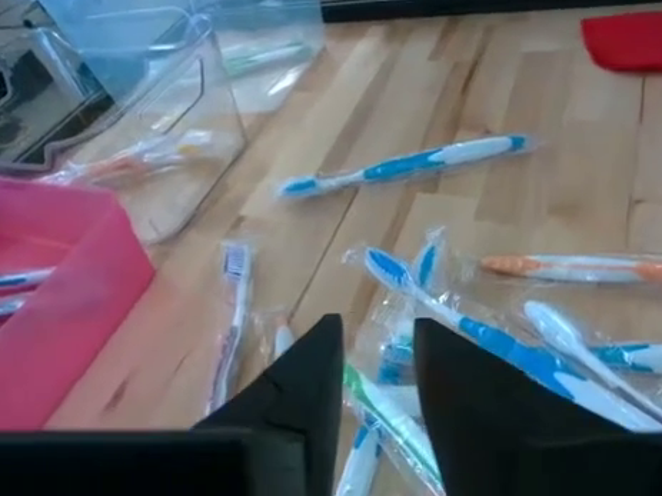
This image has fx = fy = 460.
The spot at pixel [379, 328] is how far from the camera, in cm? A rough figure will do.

26 centimetres

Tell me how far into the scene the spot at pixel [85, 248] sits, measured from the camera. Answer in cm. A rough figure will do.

27 centimetres

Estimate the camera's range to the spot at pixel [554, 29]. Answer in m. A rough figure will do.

0.43 metres

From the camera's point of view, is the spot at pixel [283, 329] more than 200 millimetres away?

yep

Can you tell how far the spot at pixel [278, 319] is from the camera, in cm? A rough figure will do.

28 centimetres

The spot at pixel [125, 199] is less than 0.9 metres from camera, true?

yep

